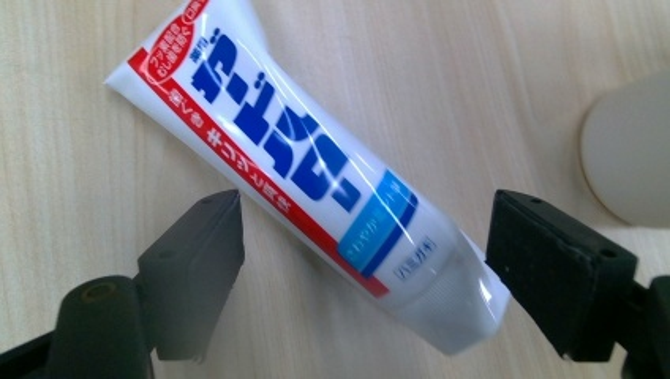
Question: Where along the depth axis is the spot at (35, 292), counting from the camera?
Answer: 12.2 cm

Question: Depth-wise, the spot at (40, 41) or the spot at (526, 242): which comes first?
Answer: The spot at (526, 242)

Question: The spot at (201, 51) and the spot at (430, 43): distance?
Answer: 10.3 cm

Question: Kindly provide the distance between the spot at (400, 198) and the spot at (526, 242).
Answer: 4.2 cm

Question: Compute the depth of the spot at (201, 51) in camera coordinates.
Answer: 11.1 cm

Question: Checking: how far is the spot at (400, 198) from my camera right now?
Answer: 11.4 cm

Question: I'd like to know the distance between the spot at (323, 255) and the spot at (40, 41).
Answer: 13.7 cm

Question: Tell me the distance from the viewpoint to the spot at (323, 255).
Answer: 12.1 cm

